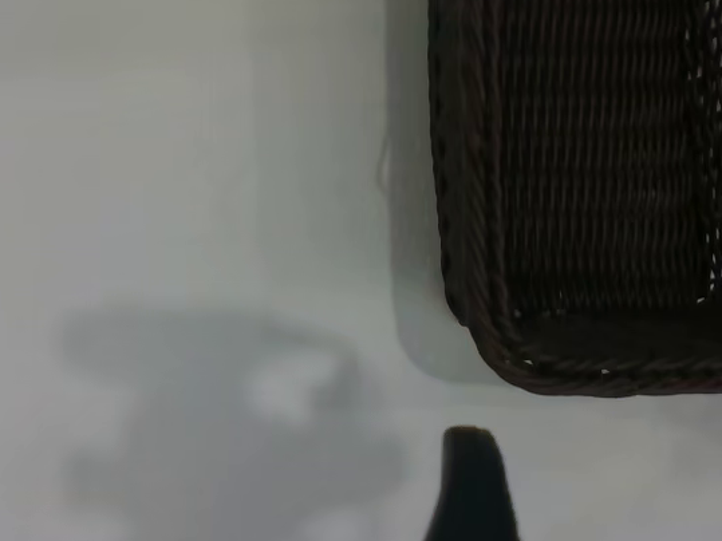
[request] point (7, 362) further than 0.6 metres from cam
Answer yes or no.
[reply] No.
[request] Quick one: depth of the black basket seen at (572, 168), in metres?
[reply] 0.433 metres.
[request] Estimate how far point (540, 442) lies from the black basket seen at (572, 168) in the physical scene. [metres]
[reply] 0.145 metres.
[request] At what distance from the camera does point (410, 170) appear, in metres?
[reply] 0.430 metres.
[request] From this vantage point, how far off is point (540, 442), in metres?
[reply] 0.427 metres.
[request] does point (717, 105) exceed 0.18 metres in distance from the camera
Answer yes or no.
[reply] Yes.
